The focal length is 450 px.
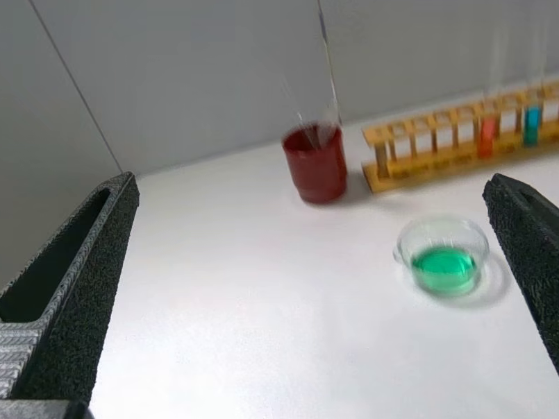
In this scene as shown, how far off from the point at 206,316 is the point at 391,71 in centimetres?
49.1

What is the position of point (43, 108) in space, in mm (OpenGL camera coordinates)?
(-394, 169, -737)

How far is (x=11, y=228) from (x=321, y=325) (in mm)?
728

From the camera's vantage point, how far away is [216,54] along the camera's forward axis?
2.291 ft

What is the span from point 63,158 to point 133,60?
238 millimetres

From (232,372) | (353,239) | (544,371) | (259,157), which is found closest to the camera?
(544,371)

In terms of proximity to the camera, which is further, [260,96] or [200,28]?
[260,96]

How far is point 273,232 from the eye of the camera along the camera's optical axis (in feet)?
1.943

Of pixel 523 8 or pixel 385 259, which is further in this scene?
pixel 523 8

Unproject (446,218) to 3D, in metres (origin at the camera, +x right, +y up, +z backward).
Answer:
(0.193, -0.010, -0.517)

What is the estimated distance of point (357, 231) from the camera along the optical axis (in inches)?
21.86

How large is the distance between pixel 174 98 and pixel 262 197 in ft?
0.782

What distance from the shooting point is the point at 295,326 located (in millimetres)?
471

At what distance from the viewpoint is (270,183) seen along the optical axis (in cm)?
68.0

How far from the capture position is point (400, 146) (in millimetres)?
670

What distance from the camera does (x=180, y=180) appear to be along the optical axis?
754mm

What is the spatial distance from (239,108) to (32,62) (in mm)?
333

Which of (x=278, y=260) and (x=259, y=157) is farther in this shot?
(x=259, y=157)

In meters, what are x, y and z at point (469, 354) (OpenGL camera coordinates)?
(0.168, -0.128, -0.401)

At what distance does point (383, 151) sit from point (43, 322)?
21.52 inches

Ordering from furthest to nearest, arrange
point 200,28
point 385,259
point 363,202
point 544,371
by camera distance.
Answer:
point 200,28 → point 363,202 → point 385,259 → point 544,371

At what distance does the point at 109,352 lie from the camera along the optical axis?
507mm

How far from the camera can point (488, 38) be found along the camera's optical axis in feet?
2.307
